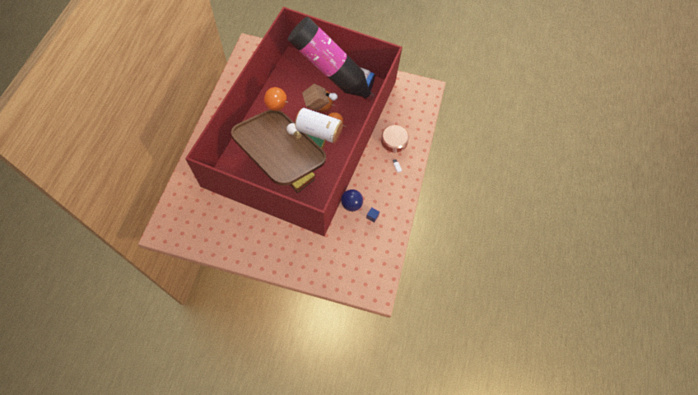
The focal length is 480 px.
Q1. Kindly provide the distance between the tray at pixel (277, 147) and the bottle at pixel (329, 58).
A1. My estimate is 0.30m.

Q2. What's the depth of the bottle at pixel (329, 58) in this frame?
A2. I'd say 1.40m.

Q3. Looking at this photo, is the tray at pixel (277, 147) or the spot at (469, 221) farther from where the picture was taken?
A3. I think the spot at (469, 221).

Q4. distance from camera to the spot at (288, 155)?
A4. Around 1.35m.

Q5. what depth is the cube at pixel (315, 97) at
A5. Roughly 1.44m from the viewpoint.

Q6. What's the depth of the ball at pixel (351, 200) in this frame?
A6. 1.36m from the camera.

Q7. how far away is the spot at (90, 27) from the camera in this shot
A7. I'd estimate 1.08m.

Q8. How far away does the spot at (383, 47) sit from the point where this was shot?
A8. 1.49m, roughly.

